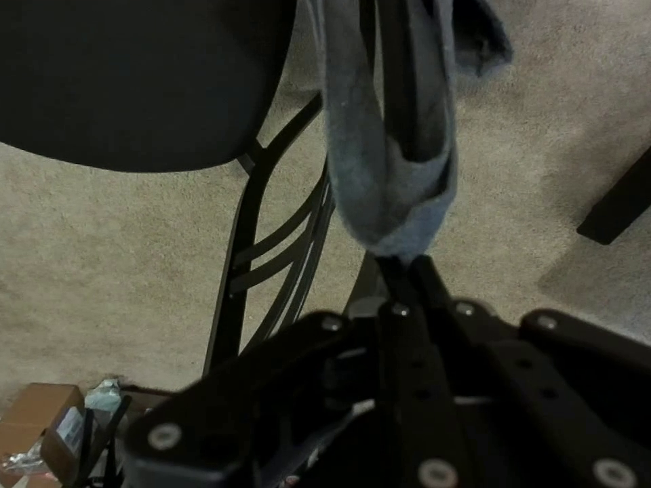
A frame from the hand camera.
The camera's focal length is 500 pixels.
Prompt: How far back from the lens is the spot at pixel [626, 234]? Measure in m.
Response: 1.117

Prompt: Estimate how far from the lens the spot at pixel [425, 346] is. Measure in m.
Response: 0.104

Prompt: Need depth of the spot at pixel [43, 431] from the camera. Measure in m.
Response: 1.630

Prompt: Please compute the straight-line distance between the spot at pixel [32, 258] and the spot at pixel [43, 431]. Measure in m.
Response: 0.607

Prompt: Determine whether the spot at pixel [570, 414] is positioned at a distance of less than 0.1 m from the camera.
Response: Yes

